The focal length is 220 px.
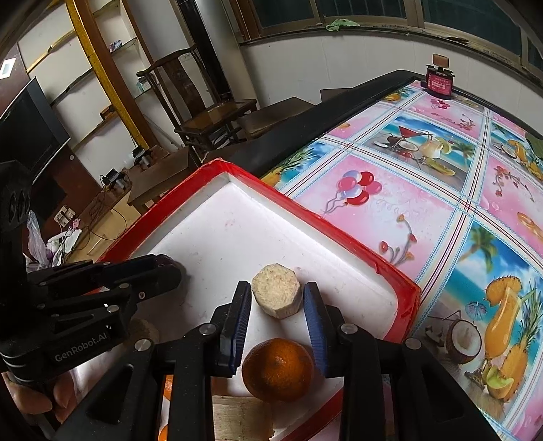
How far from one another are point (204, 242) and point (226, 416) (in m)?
0.137

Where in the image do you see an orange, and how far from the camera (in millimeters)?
(278,373), 83 millimeters

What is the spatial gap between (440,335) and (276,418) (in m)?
0.114

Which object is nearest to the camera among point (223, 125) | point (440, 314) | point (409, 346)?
point (409, 346)

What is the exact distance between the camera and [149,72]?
1.002 meters

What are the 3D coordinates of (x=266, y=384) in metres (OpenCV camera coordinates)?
(-0.003, 0.077, 0.082)

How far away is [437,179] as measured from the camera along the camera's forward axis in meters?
0.168

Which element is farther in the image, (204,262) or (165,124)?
(165,124)

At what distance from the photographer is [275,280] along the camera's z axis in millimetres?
117

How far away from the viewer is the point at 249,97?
65.04 inches

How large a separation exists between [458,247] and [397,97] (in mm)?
310

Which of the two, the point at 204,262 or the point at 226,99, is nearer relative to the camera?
the point at 204,262

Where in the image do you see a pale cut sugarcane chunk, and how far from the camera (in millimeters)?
(276, 296), 111 millimeters

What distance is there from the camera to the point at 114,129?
4.366 feet

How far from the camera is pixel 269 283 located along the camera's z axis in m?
0.116

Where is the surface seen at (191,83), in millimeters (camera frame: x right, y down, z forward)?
(-550, -945, 1217)

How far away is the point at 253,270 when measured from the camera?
6.06 inches

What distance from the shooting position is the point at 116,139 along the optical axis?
1.390 m

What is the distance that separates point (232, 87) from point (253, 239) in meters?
1.758
